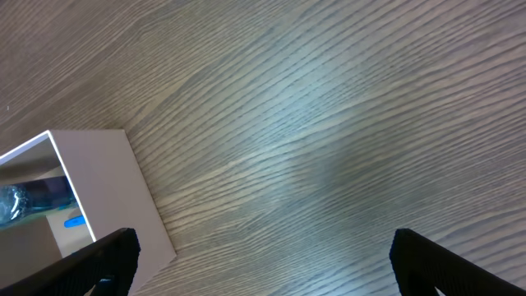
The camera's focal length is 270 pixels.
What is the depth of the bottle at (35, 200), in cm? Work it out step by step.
True size ≈ 3.6 cm
Edges: (32, 181), (37, 213)
Size in the image = √((37 - 32)² + (213 - 181)²) = 32 px
Depth = focal length × true size / size in the image = 270 × 3.6 / 32 = 30.4 cm
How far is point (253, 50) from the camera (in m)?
0.32
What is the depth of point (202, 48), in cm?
33.0
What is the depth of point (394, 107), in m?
0.28
